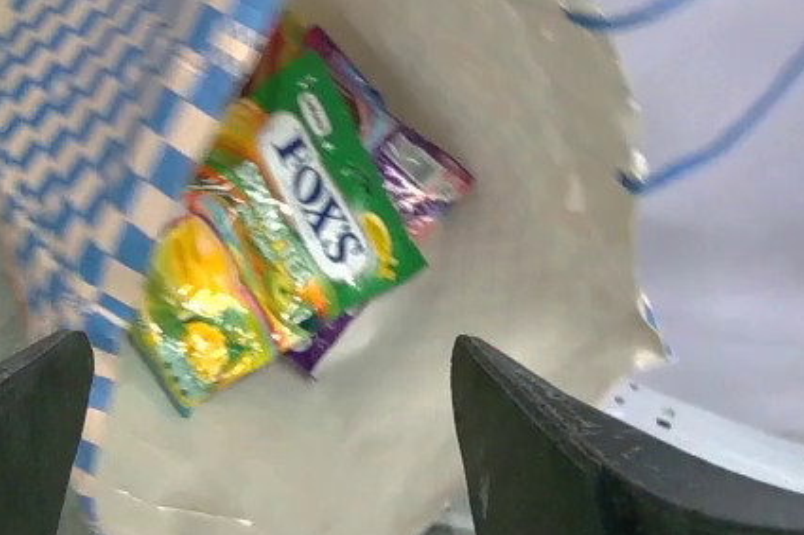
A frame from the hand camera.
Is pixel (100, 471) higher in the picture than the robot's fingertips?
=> no
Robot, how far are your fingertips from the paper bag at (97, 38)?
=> 15.1 centimetres
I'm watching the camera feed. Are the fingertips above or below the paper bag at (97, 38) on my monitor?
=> below
